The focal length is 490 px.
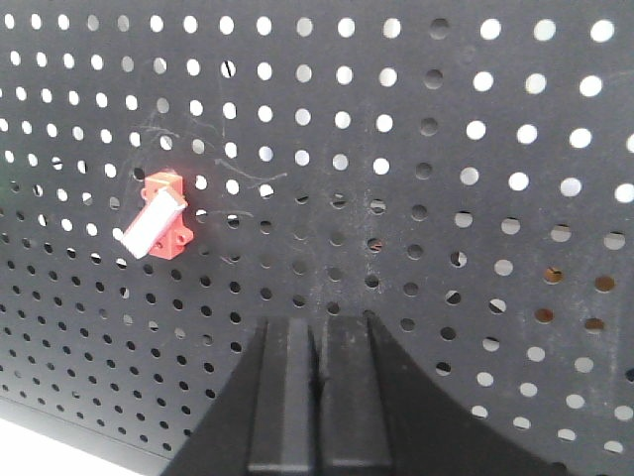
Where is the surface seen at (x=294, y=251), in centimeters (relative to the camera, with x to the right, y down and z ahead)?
(-0.9, 1.2, 20.8)

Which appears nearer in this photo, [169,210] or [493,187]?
[493,187]

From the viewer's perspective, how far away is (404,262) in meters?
0.191

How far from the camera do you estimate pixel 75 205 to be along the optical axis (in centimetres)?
24.5

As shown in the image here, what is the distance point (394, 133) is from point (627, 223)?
81 mm

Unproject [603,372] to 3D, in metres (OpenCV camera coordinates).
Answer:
(0.102, 0.053, 0.176)

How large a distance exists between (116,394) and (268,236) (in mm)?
145

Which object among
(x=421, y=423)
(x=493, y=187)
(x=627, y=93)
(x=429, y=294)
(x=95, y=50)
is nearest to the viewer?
(x=421, y=423)

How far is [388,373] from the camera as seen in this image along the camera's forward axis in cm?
8.4

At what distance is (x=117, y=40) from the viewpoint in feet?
0.684

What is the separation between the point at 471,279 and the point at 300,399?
0.119m

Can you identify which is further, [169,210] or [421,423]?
[169,210]

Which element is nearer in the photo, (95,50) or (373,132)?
(373,132)

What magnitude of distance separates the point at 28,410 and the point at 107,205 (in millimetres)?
174

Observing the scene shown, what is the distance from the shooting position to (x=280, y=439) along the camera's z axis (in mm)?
72

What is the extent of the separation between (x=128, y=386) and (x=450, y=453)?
24.6 centimetres

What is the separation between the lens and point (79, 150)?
9.19 inches

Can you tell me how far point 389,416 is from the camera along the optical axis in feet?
0.245

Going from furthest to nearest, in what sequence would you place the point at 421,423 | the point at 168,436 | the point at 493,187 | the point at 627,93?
the point at 168,436
the point at 493,187
the point at 627,93
the point at 421,423

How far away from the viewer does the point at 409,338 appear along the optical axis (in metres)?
0.199

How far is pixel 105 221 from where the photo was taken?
241 mm

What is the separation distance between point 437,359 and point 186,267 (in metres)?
0.119

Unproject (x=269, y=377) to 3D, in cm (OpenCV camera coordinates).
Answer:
(-0.8, 2.7, 8.6)
